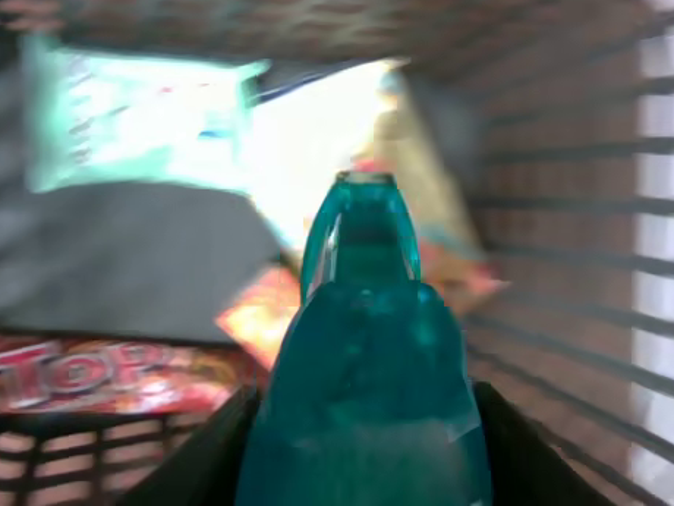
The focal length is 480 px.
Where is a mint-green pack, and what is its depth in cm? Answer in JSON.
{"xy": [136, 118], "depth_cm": 27.1}
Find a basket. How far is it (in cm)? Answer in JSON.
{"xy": [629, 82], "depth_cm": 28.3}
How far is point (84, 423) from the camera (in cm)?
28.7
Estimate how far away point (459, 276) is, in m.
0.36
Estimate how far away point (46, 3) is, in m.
0.23
